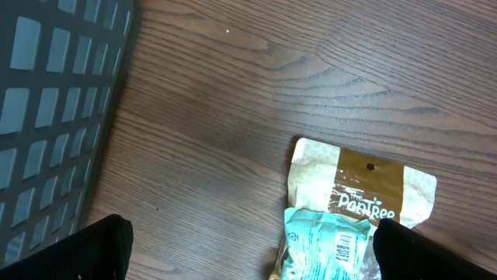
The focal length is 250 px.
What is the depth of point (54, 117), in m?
0.165
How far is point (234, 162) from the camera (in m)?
0.279
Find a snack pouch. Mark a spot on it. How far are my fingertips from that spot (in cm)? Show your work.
Where the fingertips would meet: pixel (247, 230), depth ≈ 9.5 cm
Snack pouch: pixel (327, 238), depth ≈ 23.6 cm
Forward = object depth - fingertip depth = 23.6 - 9.5 = 14.1 cm
Right of the fingertips ≈ 7.4 cm
Down from the fingertips ≈ 5.8 cm
Straight-line distance = sqrt(forward^2 + right^2 + down^2) = sqrt(14.1^2 + 7.4^2 + 5.8^2) = 16.9 cm
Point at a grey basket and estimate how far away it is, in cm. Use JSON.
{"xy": [64, 45], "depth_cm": 15.1}
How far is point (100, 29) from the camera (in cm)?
18.0
